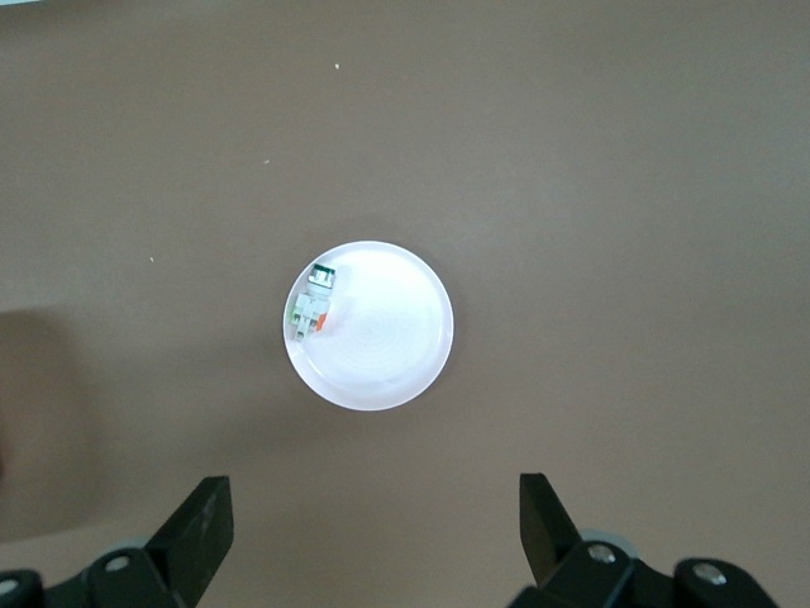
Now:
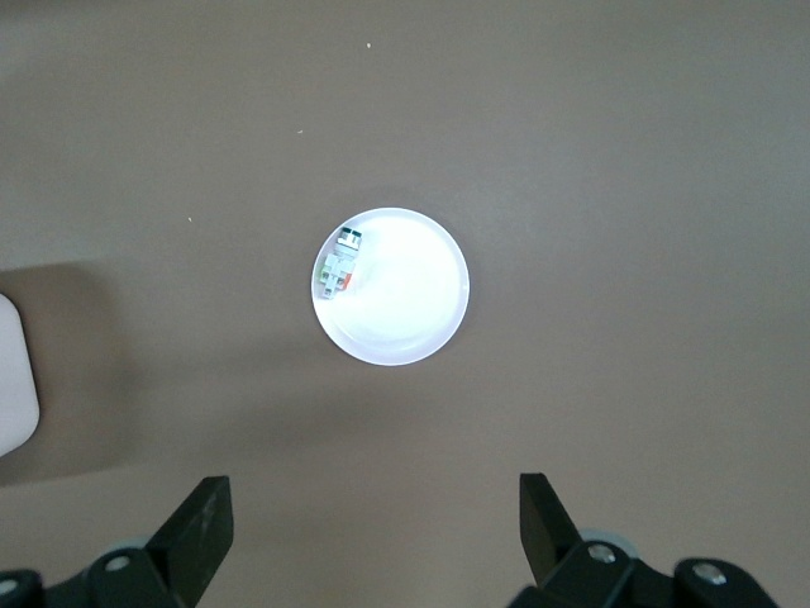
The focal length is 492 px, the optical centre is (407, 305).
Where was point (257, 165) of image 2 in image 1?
[221, 199]
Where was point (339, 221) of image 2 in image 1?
[311, 256]
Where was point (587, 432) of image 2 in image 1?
[587, 474]
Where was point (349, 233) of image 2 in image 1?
[322, 271]
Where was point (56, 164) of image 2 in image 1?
[5, 204]
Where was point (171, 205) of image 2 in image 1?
[131, 245]
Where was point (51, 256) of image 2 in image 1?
[4, 303]
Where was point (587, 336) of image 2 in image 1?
[584, 371]
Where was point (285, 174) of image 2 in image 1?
[251, 207]
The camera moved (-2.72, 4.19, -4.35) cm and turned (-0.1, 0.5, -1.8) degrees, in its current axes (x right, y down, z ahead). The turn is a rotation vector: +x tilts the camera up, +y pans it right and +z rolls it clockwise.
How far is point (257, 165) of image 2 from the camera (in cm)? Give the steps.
In image 1: (221, 199)
Lens distortion: small
With the camera's turn undone = (221, 199) rotated by (0.1, -0.5, 1.8) degrees = (219, 192)
Disparity in x = 219 − 257 = -38 px
Pixels from centre = 219 − 407 = -188 px
Depth = (focal length × move right − pixels from centre × move ahead) ÷ disparity = (492 × (-2.72) − (-188) × (-4.35)) ÷ (-38) = (-1338.24 − 817.8) ÷ (-38) = -2156.04 ÷ (-38) = 56.7 cm
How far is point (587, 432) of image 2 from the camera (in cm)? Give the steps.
In image 1: (587, 474)
Lens distortion: small
With the camera's turn undone = (587, 474) rotated by (0.1, -0.5, 1.8) degrees = (577, 478)
Disparity in y = 478 − 432 = 46 px
Pixels from centre = 478 − 305 = 173 px
Depth = (focal length × move down − pixels from centre × move ahead) ÷ disparity = (492 × 4.19 − 173 × (-4.35)) ÷ 46 = (2061.48 − (-752.55)) ÷ 46 = 2814.03 ÷ 46 = 61.2 cm
